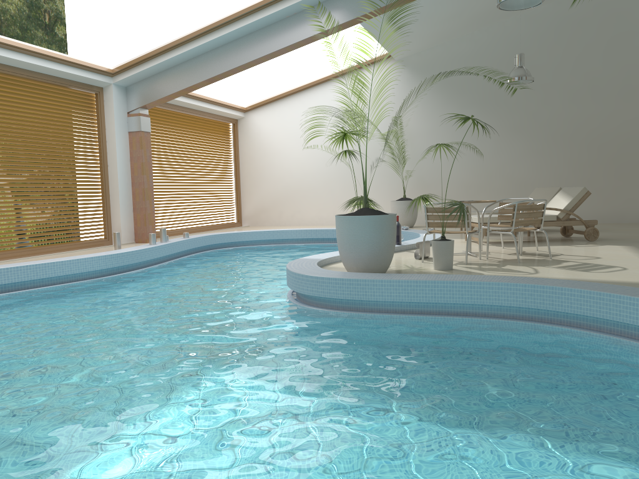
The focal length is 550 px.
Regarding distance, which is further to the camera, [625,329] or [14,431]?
[625,329]

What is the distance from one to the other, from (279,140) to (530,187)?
6.59 m

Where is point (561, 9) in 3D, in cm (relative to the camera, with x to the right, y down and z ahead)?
(547, -522, 1252)

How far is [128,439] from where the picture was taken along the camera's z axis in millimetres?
2650

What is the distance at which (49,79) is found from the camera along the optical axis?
30.6 ft

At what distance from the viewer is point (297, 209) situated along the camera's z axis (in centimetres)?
1515

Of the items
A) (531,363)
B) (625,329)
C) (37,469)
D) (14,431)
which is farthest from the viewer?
(625,329)

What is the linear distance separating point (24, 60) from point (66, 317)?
5147 millimetres

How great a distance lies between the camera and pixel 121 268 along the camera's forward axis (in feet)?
28.1

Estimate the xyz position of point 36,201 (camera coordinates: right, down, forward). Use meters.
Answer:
(-4.80, -0.64, 9.38)

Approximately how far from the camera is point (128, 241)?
427 inches

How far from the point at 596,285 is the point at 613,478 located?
8.52 feet

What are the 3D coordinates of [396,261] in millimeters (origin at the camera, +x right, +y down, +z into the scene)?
(977, 273, 7013)

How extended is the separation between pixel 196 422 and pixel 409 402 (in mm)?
1130

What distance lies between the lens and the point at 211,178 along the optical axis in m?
14.7

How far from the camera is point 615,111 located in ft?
40.5

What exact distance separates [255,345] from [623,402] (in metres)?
2.47

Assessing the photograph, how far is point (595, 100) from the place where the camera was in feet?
40.9

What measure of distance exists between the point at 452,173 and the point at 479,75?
2.40 metres

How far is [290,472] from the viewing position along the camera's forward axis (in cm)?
229

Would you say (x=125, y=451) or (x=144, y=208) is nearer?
(x=125, y=451)

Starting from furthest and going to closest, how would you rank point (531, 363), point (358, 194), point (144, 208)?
point (358, 194) > point (144, 208) > point (531, 363)

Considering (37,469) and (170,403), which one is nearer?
(37,469)
